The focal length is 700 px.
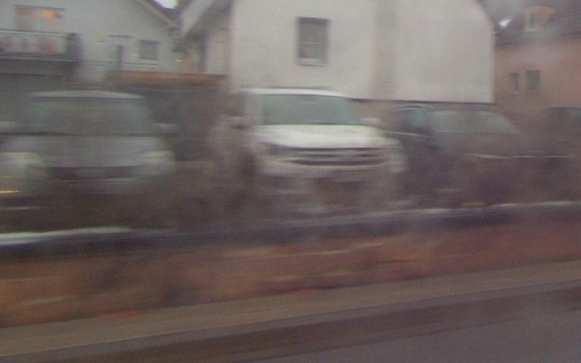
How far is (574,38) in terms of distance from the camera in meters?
29.1

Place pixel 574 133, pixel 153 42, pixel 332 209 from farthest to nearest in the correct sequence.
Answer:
pixel 153 42, pixel 574 133, pixel 332 209

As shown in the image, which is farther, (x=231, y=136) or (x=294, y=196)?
(x=294, y=196)

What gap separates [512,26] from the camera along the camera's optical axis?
113 feet

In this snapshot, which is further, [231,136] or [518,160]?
[518,160]

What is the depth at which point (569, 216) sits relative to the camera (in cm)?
585

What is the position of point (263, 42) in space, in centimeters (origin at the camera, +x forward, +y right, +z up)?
(2019, -76, 382)

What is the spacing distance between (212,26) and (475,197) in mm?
18228

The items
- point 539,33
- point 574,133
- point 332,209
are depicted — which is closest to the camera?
point 332,209

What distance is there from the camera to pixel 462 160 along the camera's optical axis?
20.9 feet

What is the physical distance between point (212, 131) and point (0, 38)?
29828mm

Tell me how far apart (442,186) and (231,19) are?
14097 mm

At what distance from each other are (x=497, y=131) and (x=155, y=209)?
128 inches

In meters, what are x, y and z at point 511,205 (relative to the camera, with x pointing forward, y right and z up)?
(5.84, 1.88, -0.22)

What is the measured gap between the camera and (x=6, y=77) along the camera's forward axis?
109 feet

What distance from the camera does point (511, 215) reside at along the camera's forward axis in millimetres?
5632

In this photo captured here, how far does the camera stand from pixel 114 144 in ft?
19.4

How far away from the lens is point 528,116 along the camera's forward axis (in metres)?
6.97

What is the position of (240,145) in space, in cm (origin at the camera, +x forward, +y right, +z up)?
(566, -37, 27)

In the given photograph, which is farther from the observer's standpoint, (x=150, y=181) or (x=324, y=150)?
(x=324, y=150)

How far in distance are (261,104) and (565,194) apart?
2880mm

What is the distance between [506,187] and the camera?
6261mm

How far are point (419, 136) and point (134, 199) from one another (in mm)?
2276
